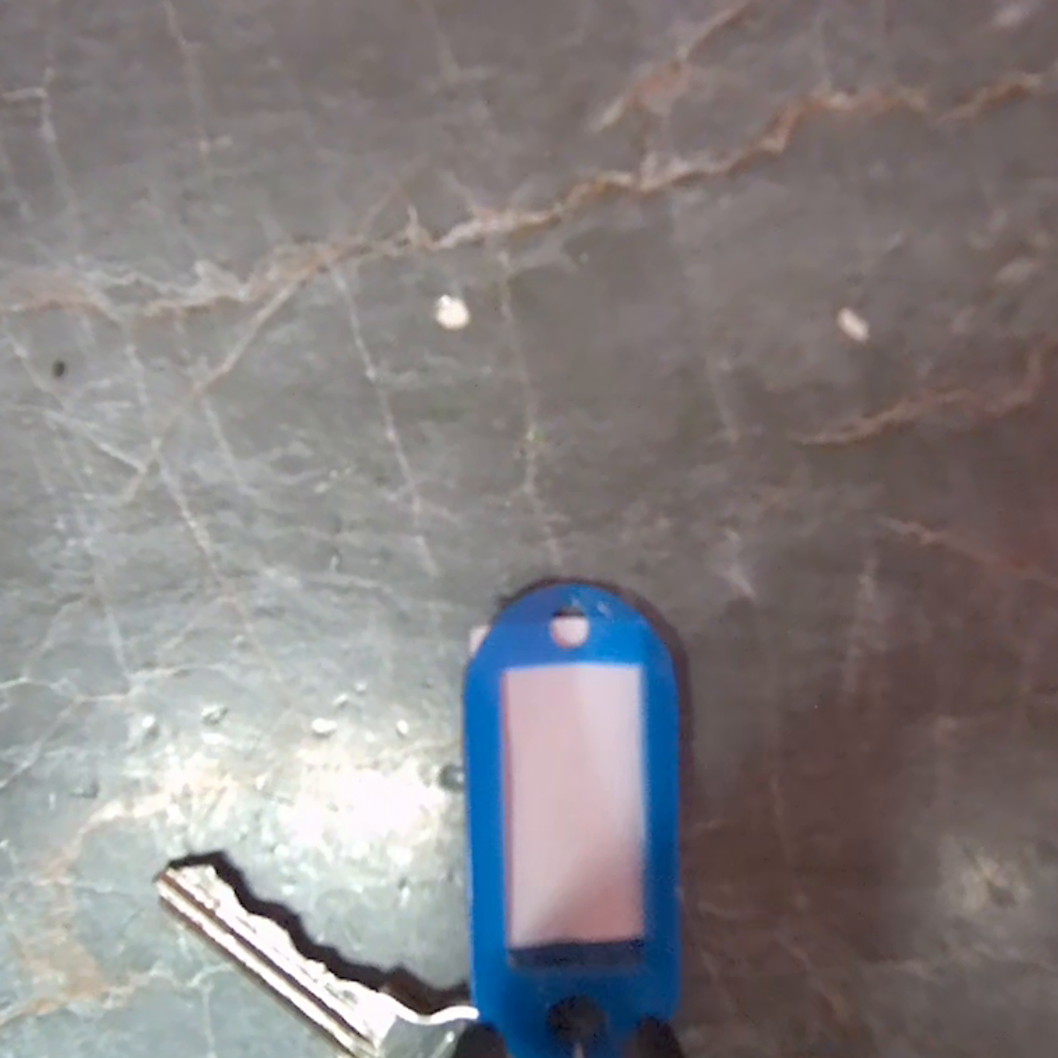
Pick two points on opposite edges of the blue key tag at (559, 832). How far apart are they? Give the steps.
Physical size ≈ 2.1 cm
Opposite edges: (470, 832), (677, 832)
Size in pixels = 677 − 470 = 207 px
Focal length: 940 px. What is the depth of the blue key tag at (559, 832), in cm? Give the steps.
Depth = focal length × physical size / size in pixels = 940 × 2.1 / 207 = 9.5 cm
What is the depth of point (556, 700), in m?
0.10
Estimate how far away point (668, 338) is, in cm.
9.1
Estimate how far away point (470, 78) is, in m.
0.09
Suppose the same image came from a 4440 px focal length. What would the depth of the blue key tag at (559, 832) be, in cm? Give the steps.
Depth = focal length × physical size / size in pixels = 4440 × 2.1 / 207 = 45.0 cm
